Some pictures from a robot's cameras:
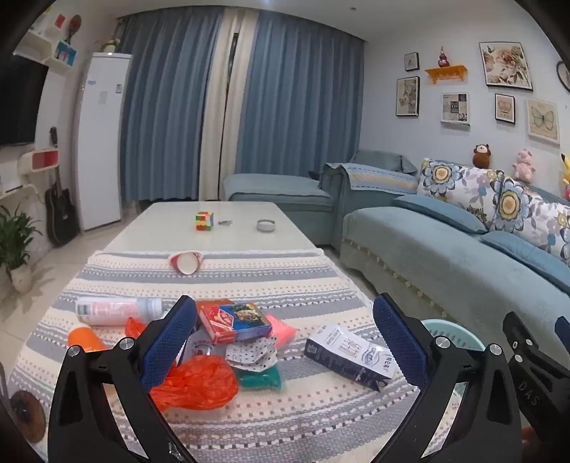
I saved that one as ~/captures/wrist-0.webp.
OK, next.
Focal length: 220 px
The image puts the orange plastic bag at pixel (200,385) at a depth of 16.3 cm.
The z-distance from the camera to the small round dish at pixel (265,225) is 78.7 cm.
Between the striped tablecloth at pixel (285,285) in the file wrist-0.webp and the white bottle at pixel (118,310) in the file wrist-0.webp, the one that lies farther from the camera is the striped tablecloth.
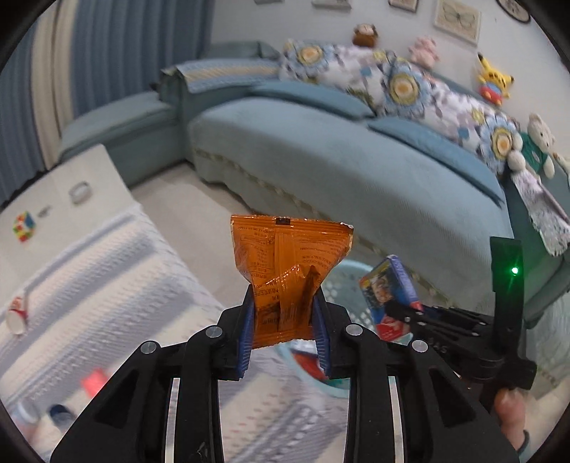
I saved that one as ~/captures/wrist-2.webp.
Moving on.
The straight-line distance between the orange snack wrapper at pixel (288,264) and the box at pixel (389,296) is 16.0 cm.
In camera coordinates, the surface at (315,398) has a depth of 19.9 cm.
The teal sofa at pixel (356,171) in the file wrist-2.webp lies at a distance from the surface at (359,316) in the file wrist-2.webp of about 39.1 cm.
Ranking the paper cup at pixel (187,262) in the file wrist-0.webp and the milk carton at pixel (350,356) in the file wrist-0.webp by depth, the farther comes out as the paper cup.
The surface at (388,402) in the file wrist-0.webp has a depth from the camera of 20.2 cm.
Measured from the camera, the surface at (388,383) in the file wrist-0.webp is 22.8 cm away.
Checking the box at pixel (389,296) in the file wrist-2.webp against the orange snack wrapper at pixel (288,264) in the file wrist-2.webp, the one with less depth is the orange snack wrapper.
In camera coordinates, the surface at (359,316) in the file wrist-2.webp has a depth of 49.3 cm.
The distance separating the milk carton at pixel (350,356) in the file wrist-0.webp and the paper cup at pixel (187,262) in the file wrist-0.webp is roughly 38.7 cm.
